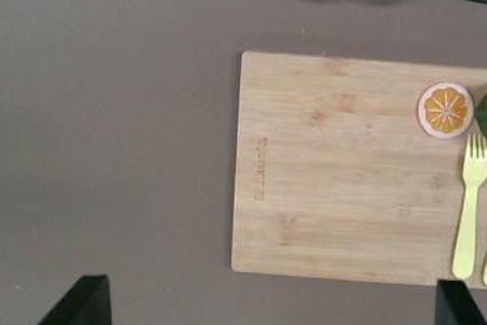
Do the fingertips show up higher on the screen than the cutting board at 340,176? no
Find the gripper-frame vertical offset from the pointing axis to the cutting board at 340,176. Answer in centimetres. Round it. down: 8
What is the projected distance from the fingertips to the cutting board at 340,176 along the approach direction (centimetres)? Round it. 41
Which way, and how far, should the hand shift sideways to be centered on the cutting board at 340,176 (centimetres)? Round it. right: 4
